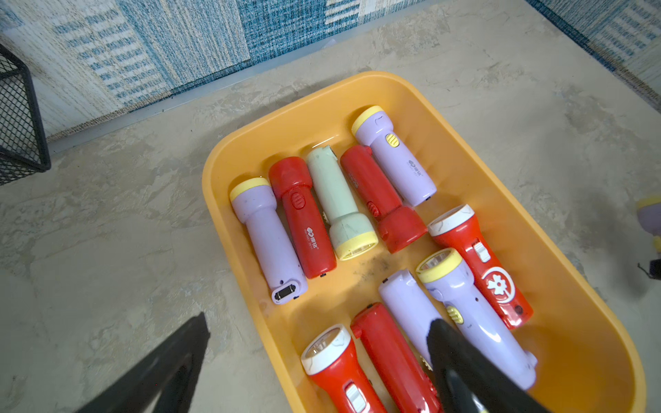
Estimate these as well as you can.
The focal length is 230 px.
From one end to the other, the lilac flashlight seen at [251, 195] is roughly 12 cm.
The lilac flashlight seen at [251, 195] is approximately 3 cm in width.
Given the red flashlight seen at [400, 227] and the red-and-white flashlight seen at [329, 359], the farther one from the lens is the red flashlight.
